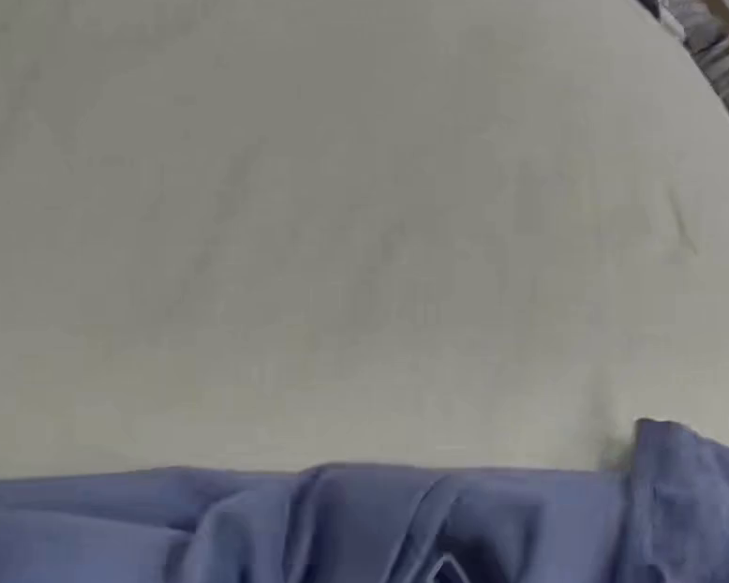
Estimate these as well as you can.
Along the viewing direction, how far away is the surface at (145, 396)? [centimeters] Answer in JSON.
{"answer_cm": 12.9}
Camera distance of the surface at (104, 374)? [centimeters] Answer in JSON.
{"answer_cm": 12.6}
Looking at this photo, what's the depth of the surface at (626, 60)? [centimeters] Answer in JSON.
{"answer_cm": 53.2}
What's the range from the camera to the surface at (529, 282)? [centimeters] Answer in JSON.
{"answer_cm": 22.5}
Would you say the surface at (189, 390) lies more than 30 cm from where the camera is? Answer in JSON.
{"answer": false}
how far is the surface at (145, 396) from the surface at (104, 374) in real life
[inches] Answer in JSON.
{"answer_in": 0.5}
